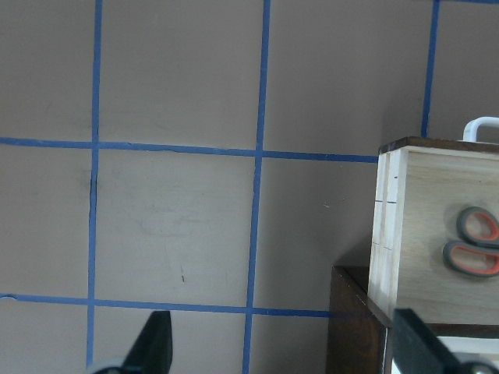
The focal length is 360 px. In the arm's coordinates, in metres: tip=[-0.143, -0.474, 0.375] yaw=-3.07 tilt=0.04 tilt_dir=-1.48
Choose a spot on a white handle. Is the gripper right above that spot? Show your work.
White handle: at (484, 121)
Where the gripper would land: (260, 209)
Error right in the image ≈ 0.239 m
Error up in the image ≈ 0.112 m
Image right, in the arm's axes = (cos(yaw), sin(yaw)) = (cos(-3.07), sin(-3.07)) = (-0.997, -0.072)
Image up, in the arm's axes = (-sin(yaw), cos(yaw)) = (0.072, -0.997)
Move = error right * image right + error up * image up = 0.239 * (-0.997, -0.072) + 0.112 * (0.072, -0.997) = (-0.230, -0.129) m
Goal = tip + move = (-0.143, -0.474) + (-0.230, -0.129) = (-0.373, -0.603) m
Distance to move = sqrt((-0.230)^2 + (-0.129)^2) = 0.264 m
Lined up (within 0.02 m)? 0.264 >= 0.02, so no
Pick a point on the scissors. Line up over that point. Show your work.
Scissors: at (473, 256)
Where the gripper would land: (260, 209)
Error right in the image ≈ 0.246 m
Error up in the image ≈ -0.042 m
Image right, in the arm's axes = (cos(yaw), sin(yaw)) = (cos(-3.07), sin(-3.07)) = (-0.997, -0.072)
Image up, in the arm's axes = (-sin(yaw), cos(yaw)) = (0.072, -0.997)
Move = error right * image right + error up * image up = 0.246 * (-0.997, -0.072) + (-0.042) * (0.072, -0.997) = (-0.248, 0.024) m
Goal = tip + move = (-0.143, -0.474) + (-0.248, 0.024) = (-0.391, -0.450) m
Distance to move = sqrt((-0.248)^2 + 0.024^2) = 0.249 m
Lined up already (within 0.02 m)? 0.249 >= 0.02, so no
